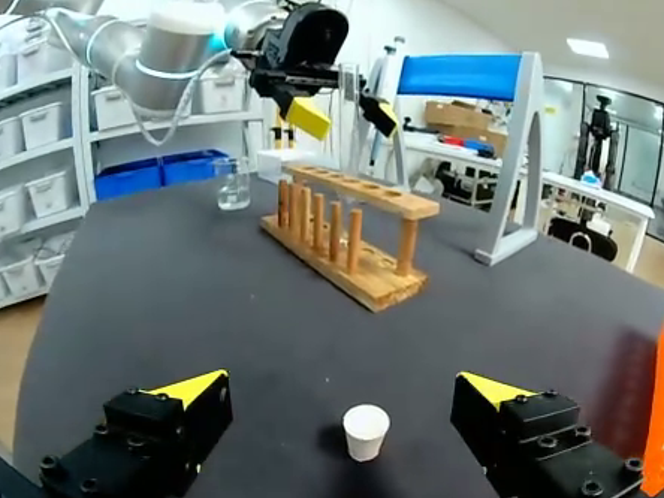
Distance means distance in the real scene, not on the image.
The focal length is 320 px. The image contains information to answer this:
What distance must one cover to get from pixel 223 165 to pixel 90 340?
364mm

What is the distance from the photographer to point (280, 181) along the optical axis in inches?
14.97

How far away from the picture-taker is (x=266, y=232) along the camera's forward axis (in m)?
0.424

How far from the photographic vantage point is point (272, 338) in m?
0.221

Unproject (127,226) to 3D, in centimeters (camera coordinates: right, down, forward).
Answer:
(-34.3, -4.2, 45.0)

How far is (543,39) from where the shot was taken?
313.2 cm

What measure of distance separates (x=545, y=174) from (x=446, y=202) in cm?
154.7

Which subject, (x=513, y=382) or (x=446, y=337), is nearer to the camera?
(x=513, y=382)

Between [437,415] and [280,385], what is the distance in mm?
97

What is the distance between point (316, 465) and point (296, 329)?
115mm

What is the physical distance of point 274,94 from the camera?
0.892ft

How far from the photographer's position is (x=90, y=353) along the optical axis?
0.183 meters

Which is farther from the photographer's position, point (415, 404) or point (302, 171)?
point (302, 171)

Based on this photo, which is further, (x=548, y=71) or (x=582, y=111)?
(x=548, y=71)

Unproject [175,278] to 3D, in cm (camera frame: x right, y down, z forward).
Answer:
(-16.3, 2.9, 29.9)

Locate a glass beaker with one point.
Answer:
(234, 186)

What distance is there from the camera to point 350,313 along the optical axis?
0.835ft

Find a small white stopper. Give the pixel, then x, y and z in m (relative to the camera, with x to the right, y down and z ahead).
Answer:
(368, 431), at (0.016, 0.081, 0.123)

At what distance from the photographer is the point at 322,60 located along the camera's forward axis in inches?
12.27
